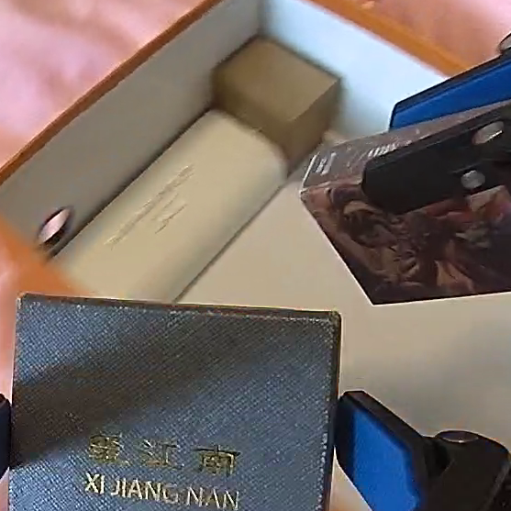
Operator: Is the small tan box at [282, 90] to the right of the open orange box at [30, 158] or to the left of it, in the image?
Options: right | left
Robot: right
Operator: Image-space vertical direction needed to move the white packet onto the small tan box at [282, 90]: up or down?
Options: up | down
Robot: up
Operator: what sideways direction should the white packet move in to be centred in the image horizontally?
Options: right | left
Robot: right
